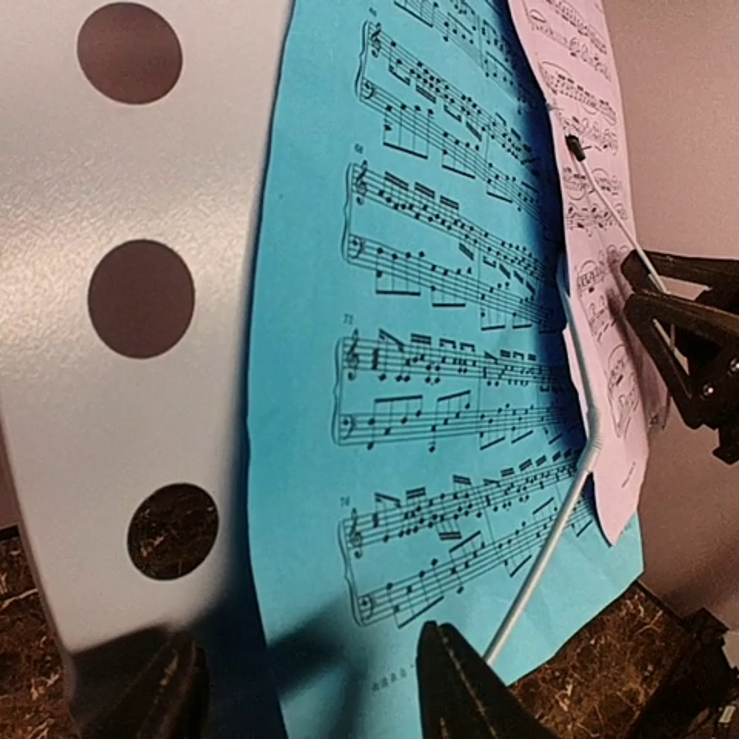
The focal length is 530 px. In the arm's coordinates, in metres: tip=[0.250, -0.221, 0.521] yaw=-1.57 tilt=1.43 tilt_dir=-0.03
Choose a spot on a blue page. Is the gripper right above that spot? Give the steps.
Blue page: pixel (416, 427)
Spot straight below the gripper: (305, 676)
Error right in the image ≈ 0.025 m
Error up in the image ≈ 0.058 m
Image right, in the arm's axes = (cos(yaw), sin(yaw)) = (cos(-1.57), sin(-1.57)) = (0.001, -1.000)
Image up, in the arm's axes = (-sin(yaw), cos(yaw)) = (1.000, 0.001)
Move = error right · image right + error up · image up = 0.025 · (0.001, -1.000) + 0.058 · (1.000, 0.001) = (0.058, -0.025) m
Goal = tip + move = (0.250, -0.221) + (0.058, -0.025) = (0.308, -0.246) m
Length of the move = √(0.058² + (-0.025)²) = 0.063 m
Lined up (within 0.02 m)? 0.063 ≥ 0.02, so no
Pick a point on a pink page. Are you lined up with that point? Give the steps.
Pink page: pixel (564, 34)
Spot straight below the gripper: (305, 676)
Error right in the image ≈ 0.115 m
Error up in the image ≈ 0.229 m
Image right, in the arm's axes = (cos(yaw), sin(yaw)) = (cos(-1.57), sin(-1.57)) = (0.001, -1.000)
Image up, in the arm's axes = (-sin(yaw), cos(yaw)) = (1.000, 0.001)
Move = error right · image right + error up · image up = 0.115 · (0.001, -1.000) + 0.229 · (1.000, 0.001) = (0.229, -0.115) m
Goal = tip + move = (0.250, -0.221) + (0.229, -0.115) = (0.479, -0.336) m
Length of the move = √(0.229² + (-0.115)²) = 0.256 m
Lined up (within 0.02 m)? 0.256 ≥ 0.02, so no
